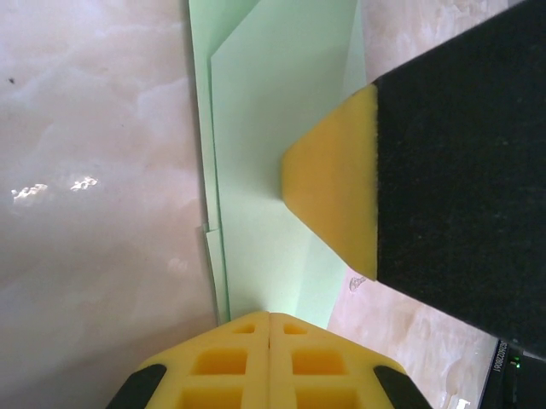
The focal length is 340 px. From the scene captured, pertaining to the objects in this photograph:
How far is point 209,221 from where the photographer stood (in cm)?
8.9

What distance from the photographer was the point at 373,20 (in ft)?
0.506

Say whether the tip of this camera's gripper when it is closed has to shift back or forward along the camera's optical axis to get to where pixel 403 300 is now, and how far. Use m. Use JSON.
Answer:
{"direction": "forward", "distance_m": 0.085}

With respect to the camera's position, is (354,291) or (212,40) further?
(354,291)

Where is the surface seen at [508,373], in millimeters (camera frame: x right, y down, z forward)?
(236, 163, 325)

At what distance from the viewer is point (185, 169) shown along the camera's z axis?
8.4 cm

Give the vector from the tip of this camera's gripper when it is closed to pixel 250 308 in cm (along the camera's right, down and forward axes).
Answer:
(-0.6, -0.4, 0.5)

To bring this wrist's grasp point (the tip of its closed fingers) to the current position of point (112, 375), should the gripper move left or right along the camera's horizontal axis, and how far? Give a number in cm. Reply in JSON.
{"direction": "left", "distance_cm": 3.4}

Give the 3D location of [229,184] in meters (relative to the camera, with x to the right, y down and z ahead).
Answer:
(-0.011, -0.006, 0.093)

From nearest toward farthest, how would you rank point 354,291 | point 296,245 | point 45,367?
1. point 45,367
2. point 296,245
3. point 354,291

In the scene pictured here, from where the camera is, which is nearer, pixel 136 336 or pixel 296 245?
pixel 136 336

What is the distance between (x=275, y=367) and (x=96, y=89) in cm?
6.6

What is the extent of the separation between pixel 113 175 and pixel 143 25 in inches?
1.38

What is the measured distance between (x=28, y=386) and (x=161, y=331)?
0.026 m

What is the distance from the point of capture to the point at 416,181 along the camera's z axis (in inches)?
1.96

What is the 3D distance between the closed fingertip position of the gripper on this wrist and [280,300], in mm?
15

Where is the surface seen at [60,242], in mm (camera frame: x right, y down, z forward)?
(-40, 7, 64)

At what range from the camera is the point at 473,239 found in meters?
0.045

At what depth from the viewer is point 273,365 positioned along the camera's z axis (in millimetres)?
65

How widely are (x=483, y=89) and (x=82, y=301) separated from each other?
77 millimetres

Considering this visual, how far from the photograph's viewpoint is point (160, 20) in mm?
79

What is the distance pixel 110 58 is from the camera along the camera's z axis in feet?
0.231

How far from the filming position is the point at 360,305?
146 millimetres

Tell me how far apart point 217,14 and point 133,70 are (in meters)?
0.032

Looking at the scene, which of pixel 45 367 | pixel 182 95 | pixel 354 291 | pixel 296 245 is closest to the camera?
pixel 45 367

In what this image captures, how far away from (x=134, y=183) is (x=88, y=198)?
1.0 cm

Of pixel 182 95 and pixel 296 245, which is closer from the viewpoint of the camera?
pixel 182 95
